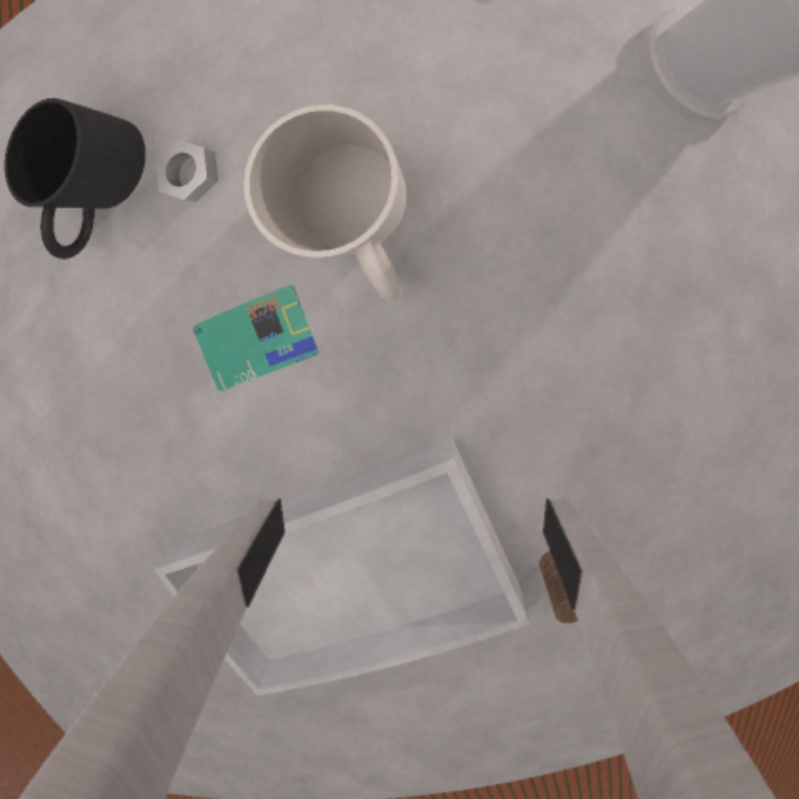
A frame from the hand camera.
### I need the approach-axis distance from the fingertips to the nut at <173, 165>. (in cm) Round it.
Around 19 centimetres to go.

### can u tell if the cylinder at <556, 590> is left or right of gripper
Right, as far as I can tell.

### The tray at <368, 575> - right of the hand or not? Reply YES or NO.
NO

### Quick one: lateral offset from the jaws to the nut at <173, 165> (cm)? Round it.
18 centimetres to the left.

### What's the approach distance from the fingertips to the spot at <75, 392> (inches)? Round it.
I'd say 8 inches.

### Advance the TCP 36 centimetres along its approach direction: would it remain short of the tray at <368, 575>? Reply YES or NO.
NO

